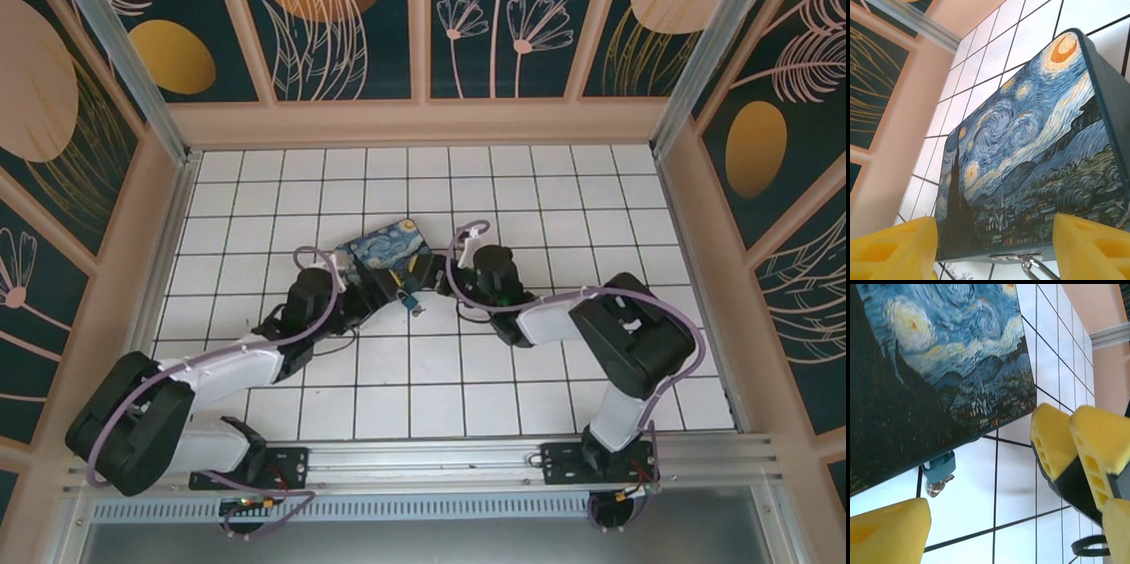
**Question:** how far left or right do the fingers have to go to be in line with the key at (939,486)
Tell me briefly.
**Answer:** It comes to 2.5 in to the left.

**Question:** how far left or right do the fingers have to go to be in line with the blue painted box at (927,359)
Tell me briefly.
**Answer:** It comes to 1.6 in to the left.

**Question:** how far left or right do the fingers have to go to be in line with the padlock at (939,469)
Tell me briefly.
**Answer:** It comes to 2.2 in to the left.

**Question:** How far is the blue painted box at (927,359) displaced vertically from the end effector's aim, in the end effector frame? Tell me briefly.
**Answer:** Target offset 2.0 in up.

**Question:** gripper pushed 3 in where it points... still short of the blue painted box at (927,359)? Reply YES or NO.
**Answer:** NO

